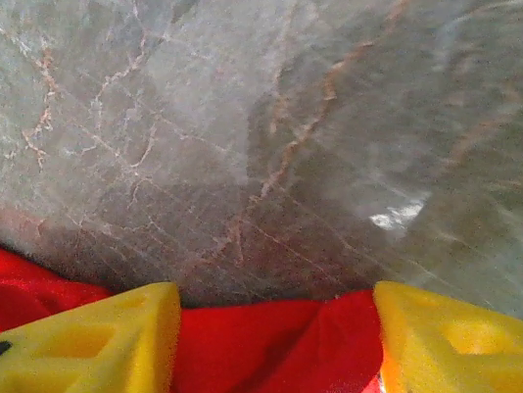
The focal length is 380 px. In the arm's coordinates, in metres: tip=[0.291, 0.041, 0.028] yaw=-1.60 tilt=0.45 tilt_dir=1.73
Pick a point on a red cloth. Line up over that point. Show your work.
Red cloth: pixel (304, 347)
Where the gripper would land: (294, 267)
Gap right in the image ≈ 0.009 m
Gap up in the image ≈ -0.011 m
Image right, in the arm's axes = (cos(yaw), sin(yaw)) = (cos(-1.60), sin(-1.60)) = (-0.029, -1.000)
Image up, in the arm's axes = (-sin(yaw), cos(yaw)) = (1.000, -0.029)
Move = gap right × image right + gap up × image up = 0.009 × (-0.029, -1.000) + (-0.011) × (1.000, -0.029) = (-0.011, -0.009) m
Target = tip + move = (0.291, 0.041) + (-0.011, -0.009) = (0.280, 0.032) m
Distance to move = √((-0.011)² + (-0.009)²) = 0.014 m
Lined up to begin with (within 0.02 m)? 0.014 < 0.02, so yes
